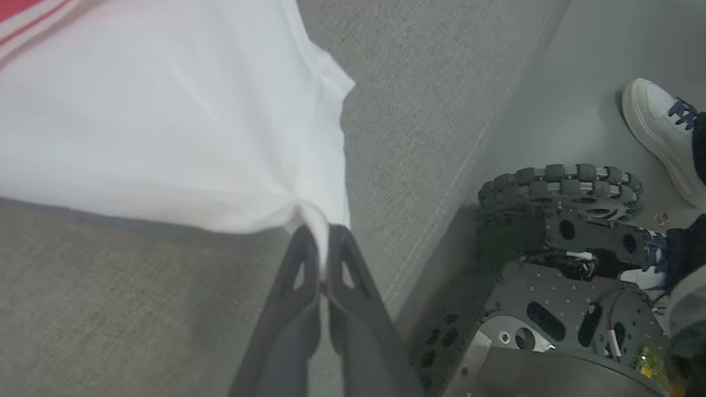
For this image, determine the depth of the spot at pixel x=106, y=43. 12.9 centimeters
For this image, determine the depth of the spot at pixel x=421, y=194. 22.3 centimeters
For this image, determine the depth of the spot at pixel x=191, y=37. 13.6 centimeters
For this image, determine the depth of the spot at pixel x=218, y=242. 16.8 centimeters
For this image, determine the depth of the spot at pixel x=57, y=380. 13.2 centimeters
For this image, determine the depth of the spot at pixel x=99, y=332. 14.2 centimeters
